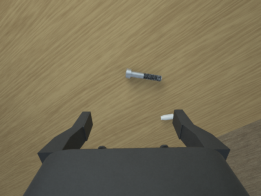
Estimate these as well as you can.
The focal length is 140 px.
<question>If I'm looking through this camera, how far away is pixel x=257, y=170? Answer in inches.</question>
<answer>61.5 in</answer>
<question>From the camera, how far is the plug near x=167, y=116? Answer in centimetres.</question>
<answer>26.0 cm</answer>
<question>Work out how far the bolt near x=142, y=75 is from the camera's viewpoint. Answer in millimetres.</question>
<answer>217 mm</answer>
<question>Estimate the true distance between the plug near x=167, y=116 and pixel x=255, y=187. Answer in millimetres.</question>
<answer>2308 mm</answer>
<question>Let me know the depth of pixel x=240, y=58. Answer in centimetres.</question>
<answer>21.5 cm</answer>
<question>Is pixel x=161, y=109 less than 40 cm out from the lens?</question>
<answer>Yes</answer>
